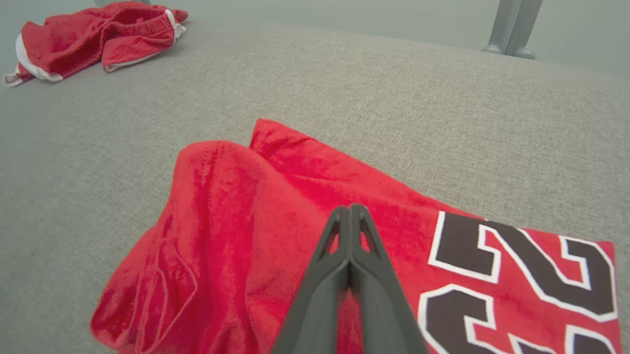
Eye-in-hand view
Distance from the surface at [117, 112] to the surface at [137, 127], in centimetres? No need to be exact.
4 centimeters
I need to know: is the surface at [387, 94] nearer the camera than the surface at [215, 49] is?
yes
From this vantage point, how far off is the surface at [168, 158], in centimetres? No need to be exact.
25 centimeters
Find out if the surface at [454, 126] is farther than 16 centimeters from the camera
yes
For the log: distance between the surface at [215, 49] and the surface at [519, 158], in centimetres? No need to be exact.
35 centimeters
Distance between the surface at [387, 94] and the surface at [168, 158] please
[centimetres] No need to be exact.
19 centimeters
